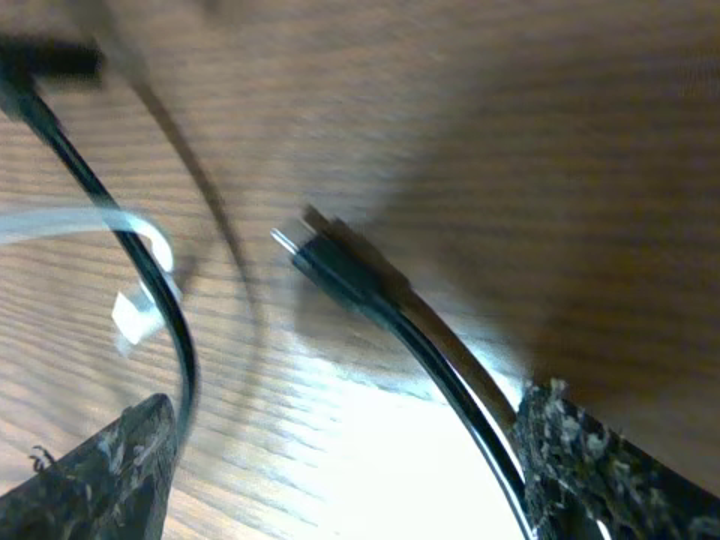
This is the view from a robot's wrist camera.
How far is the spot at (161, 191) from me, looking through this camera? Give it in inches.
5.0

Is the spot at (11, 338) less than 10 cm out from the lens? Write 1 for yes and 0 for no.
0

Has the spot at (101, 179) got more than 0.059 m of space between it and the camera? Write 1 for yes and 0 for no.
1

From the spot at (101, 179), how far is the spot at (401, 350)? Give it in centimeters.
9.9

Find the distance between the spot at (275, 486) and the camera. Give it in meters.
0.130

